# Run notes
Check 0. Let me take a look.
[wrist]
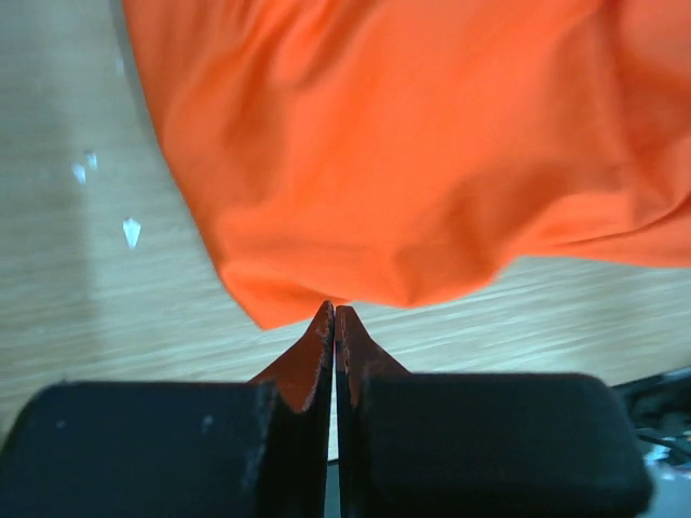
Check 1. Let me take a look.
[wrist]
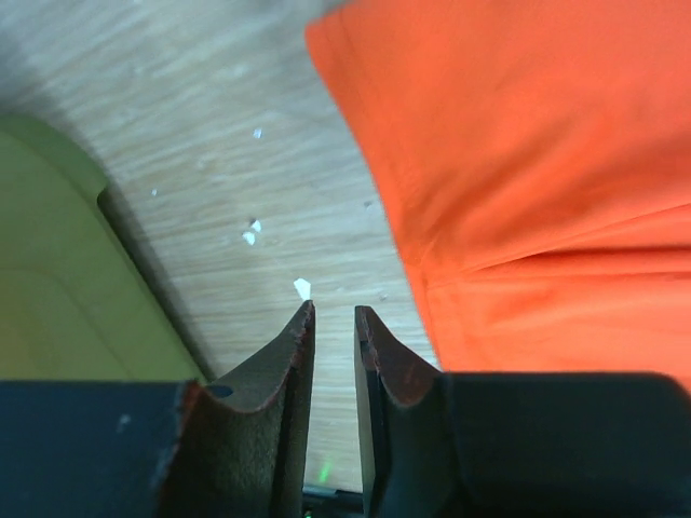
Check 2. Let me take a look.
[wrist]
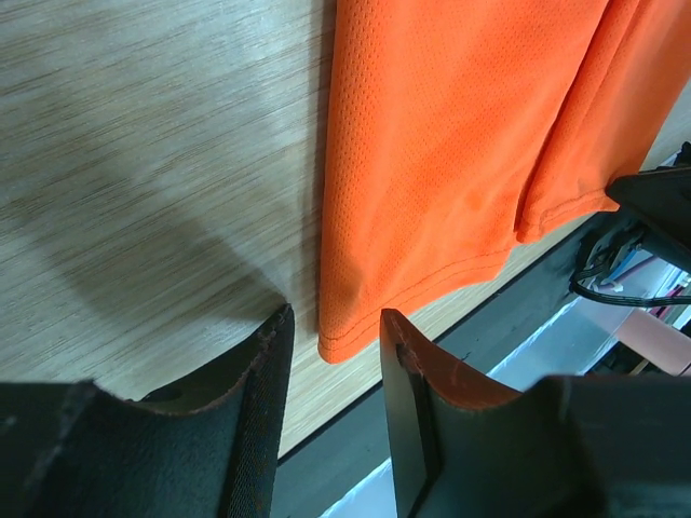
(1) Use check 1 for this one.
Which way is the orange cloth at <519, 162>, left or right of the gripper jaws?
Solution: right
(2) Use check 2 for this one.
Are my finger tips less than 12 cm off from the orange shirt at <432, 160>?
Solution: yes
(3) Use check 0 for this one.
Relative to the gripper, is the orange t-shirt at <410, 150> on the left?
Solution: no
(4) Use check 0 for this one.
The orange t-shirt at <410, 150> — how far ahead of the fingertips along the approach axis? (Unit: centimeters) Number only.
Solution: 13.6
